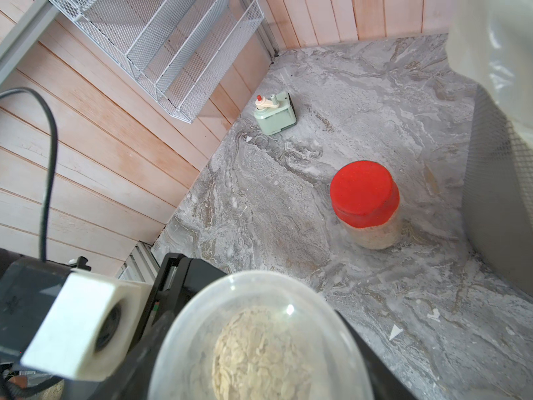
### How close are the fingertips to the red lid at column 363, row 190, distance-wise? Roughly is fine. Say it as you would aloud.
twenty centimetres

